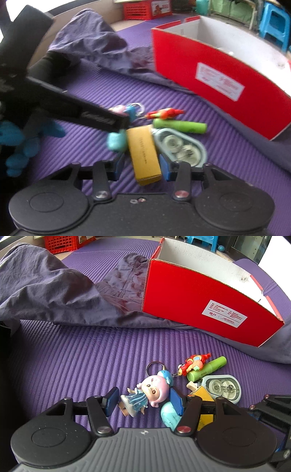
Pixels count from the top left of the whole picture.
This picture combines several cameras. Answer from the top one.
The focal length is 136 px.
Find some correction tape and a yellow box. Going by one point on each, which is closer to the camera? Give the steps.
Correction tape: pixel (182, 145), depth ≈ 18.2 cm
Yellow box: pixel (144, 154), depth ≈ 13.6 cm
Compare the depths: 13.6 < 18.2
Closer to the camera: yellow box
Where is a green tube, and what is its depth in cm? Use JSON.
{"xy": [179, 124], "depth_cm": 19.4}
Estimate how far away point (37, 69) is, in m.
0.24
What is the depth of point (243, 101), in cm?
16.4
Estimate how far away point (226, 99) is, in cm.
19.0
